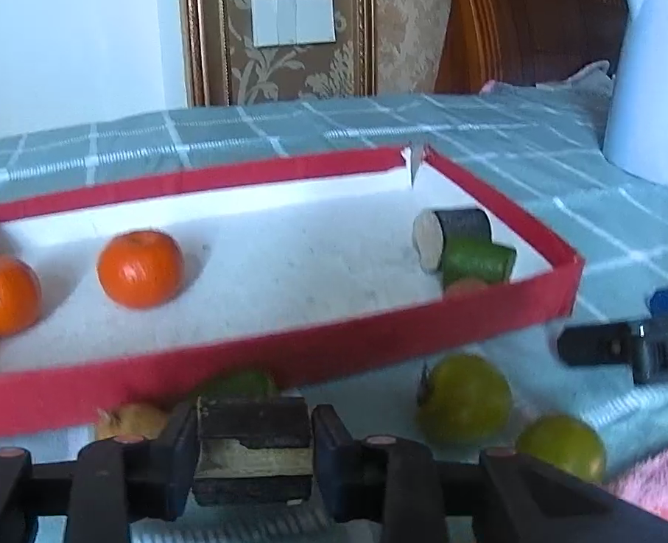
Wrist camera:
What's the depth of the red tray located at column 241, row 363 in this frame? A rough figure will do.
203 mm
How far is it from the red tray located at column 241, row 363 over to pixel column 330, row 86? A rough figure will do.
911 mm
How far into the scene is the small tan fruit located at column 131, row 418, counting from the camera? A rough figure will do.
173 mm
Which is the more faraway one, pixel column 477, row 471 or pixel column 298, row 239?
pixel column 298, row 239
